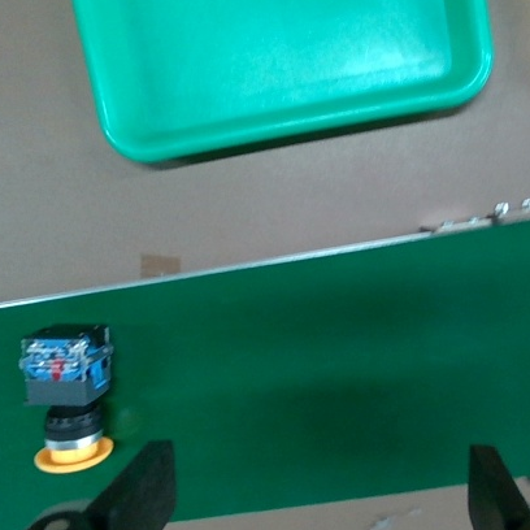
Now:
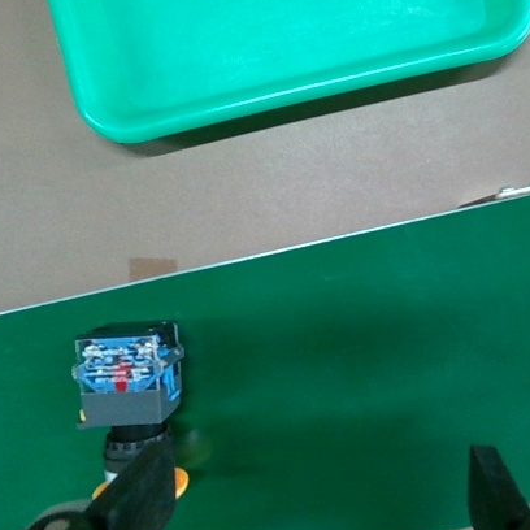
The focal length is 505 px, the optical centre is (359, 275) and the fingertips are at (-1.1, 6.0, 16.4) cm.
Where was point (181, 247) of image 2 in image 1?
[184, 247]
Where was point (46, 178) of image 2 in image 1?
[74, 184]
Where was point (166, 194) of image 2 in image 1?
[174, 202]
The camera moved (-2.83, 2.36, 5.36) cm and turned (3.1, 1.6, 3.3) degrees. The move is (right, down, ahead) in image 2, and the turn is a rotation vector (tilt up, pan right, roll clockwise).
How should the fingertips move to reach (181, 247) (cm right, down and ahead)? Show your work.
Same point in image 1: (184, 247)
Lens distortion: small
Corrected for the turn = (184, 247) rotated by (-3.1, -1.6, -3.3) degrees = (168, 285)
Disparity in y = 285 − 247 = 38 px
Pixels from centre = 285 − 275 = 10 px
Depth = (focal length × move down − pixels from centre × move ahead) ÷ disparity = (505 × 2.36 − 10 × 5.36) ÷ 38 = (1191.8 − 53.6) ÷ 38 = 1138.2 ÷ 38 = 30.0 cm
Right of the camera = (x − centre x) × depth ÷ focal length = (181 − 359) × 30.0 ÷ 505 = -10.6 cm
Down from the camera = (y − centre y) × depth ÷ focal length = (247 − 275) × 30.0 ÷ 505 = -1.7 cm
From the fingertips = (right, down, depth) − fingertips = (-10.6, -1.7, 30.0) − (-1.1, 6.0, 16.4) = (-9.5, -7.7, 13.6) cm
Would the fingertips close on that exact spot? no
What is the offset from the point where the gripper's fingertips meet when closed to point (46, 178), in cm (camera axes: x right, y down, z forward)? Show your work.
Same point in image 1: (74, 184)
Lens distortion: small
Corrected for the turn = (74, 184) rotated by (-3.1, -1.6, -3.3) degrees = (53, 228)
Disparity in y = 228 − 178 = 50 px
Pixels from centre = 228 − 275 = -47 px
Depth = (focal length × move down − pixels from centre × move ahead) ÷ disparity = (505 × 2.36 − (-47) × 5.36) ÷ 50 = (1191.8 − (-251.92)) ÷ 50 = 1443.72 ÷ 50 = 28.9 cm
Right of the camera ≈ -18.2 cm
Down from the camera ≈ -5.6 cm
From the fingertips = (right, down, depth) − fingertips = (-18.2, -5.6, 28.9) − (-1.1, 6.0, 16.4) = (-17.1, -11.6, 12.5) cm
Would the fingertips close on that exact spot? no
